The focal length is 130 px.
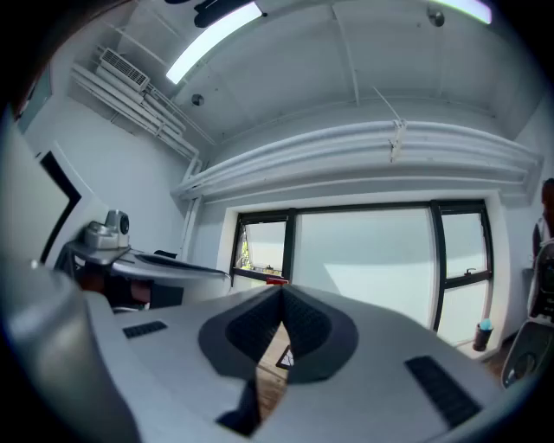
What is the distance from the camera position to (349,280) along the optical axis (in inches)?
48.02

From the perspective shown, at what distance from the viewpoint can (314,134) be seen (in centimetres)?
83.8

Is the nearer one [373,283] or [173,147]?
[373,283]

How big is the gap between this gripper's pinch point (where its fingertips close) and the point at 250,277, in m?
1.807

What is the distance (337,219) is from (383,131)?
1.015 m

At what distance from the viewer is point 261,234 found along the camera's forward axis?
6.399 ft

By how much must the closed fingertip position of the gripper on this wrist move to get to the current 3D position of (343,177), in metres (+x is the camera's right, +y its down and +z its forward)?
(0.634, -0.469, 1.090)

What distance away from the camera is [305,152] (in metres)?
1.046

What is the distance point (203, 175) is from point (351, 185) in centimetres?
167.3

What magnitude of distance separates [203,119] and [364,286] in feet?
11.202

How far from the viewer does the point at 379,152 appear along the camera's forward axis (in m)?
0.827

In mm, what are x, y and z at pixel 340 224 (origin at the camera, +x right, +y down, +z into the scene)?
(700, 60, 1436)

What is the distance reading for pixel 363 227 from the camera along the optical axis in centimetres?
130.6

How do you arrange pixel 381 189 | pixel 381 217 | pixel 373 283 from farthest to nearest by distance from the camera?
pixel 381 217, pixel 373 283, pixel 381 189

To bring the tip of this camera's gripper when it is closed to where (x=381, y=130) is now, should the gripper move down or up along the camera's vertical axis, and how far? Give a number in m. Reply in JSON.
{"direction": "up", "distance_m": 0.655}

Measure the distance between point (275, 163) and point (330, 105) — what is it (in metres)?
1.390

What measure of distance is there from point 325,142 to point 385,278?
1400 millimetres

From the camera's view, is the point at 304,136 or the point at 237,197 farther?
the point at 237,197

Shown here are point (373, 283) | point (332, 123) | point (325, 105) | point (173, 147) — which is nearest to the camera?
point (373, 283)

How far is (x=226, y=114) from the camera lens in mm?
1753

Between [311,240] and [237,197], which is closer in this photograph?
[311,240]

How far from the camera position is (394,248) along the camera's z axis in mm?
1092

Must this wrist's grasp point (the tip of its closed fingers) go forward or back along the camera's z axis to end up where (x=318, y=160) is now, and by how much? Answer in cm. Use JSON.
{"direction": "forward", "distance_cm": 94.3}

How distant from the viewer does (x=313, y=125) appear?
4.877 feet

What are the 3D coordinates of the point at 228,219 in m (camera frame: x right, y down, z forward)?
(-0.783, -0.001, 1.872)

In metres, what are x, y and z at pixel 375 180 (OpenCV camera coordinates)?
(0.902, -0.372, 1.054)

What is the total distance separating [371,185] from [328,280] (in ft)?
3.552
